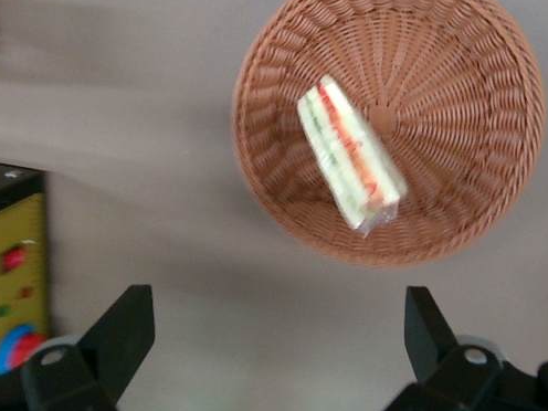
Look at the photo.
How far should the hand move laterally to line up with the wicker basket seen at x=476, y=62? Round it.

Right: 7 inches

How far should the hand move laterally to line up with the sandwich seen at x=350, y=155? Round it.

Right: 2 inches

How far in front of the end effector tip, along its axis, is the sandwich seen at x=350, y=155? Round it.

Approx. 8 inches

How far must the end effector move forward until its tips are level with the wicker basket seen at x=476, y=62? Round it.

Approx. 11 inches

